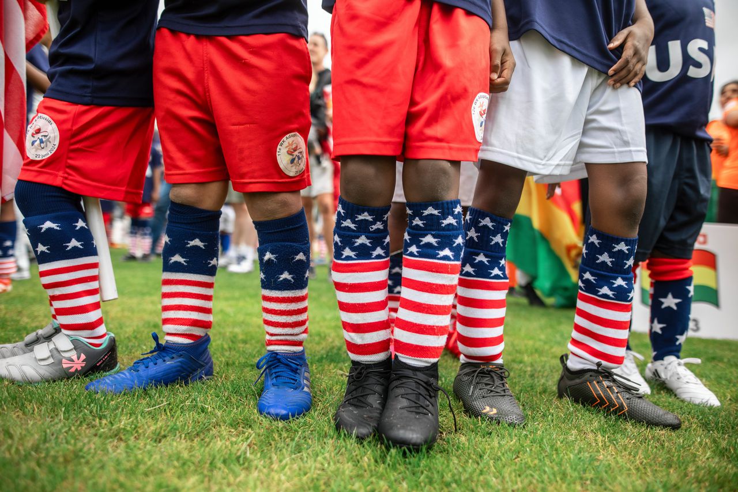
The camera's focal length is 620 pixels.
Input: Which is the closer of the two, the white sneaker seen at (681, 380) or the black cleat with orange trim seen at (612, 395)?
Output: black cleat with orange trim
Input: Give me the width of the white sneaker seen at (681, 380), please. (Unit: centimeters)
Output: 7.9
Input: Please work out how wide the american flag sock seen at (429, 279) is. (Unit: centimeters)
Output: 7.6
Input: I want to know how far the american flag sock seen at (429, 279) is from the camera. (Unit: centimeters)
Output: 86.2
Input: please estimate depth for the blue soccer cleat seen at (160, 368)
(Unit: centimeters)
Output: 98.6
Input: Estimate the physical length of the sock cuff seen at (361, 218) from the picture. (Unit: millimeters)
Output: 74
